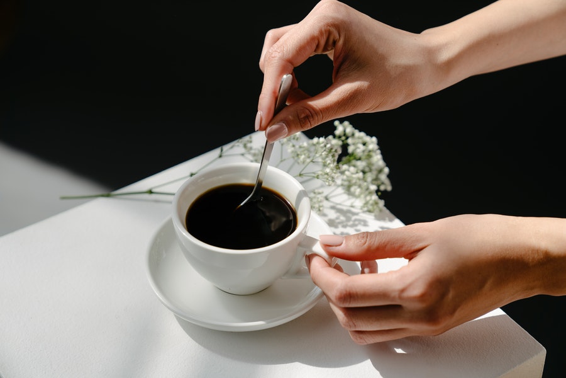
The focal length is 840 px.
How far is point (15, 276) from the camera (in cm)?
63.4
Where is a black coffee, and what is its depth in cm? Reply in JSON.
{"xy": [242, 220], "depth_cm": 60.9}
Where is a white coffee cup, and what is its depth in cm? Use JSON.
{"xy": [254, 259], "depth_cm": 56.1}
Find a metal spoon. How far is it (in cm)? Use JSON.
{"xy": [268, 144], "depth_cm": 60.8}
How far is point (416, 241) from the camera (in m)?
0.56
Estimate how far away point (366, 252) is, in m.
0.57
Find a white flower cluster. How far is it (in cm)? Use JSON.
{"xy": [336, 166], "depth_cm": 70.4}
